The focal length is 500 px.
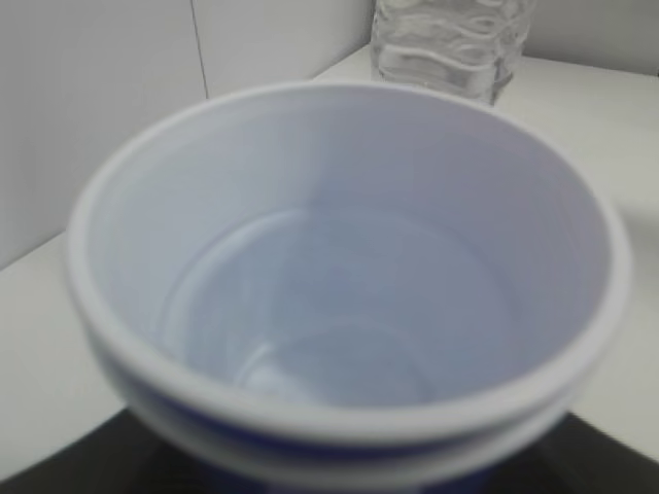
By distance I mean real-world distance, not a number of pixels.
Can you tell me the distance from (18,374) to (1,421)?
2.5cm

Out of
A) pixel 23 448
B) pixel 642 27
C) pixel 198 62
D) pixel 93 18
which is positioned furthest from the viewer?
pixel 642 27

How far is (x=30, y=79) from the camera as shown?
0.266 m

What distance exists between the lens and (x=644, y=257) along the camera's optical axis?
0.312 m

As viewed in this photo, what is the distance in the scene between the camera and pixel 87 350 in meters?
0.254

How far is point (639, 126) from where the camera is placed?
457 mm

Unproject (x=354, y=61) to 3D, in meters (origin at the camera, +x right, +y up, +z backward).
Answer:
(0.029, 0.195, -0.586)

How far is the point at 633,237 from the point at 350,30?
39.0cm

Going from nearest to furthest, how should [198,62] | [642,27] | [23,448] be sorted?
[23,448] < [198,62] < [642,27]

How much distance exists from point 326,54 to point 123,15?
28.3 centimetres

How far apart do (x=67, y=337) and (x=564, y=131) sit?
1.353ft

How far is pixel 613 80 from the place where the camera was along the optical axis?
1.798ft

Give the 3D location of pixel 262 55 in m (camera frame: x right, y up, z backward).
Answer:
(-0.059, 0.153, -0.446)

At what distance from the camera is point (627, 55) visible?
0.585 m

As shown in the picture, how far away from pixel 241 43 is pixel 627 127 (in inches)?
13.58

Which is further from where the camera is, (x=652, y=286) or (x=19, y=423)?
(x=652, y=286)

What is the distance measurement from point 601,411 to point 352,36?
49.0cm

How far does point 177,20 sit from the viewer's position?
0.346 m

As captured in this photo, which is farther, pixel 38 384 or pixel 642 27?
pixel 642 27

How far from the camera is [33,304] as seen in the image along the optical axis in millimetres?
276

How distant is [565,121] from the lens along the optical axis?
462 millimetres

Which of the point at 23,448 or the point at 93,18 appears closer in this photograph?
the point at 23,448

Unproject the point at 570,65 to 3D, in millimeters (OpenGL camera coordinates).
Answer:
(276, 189, -585)
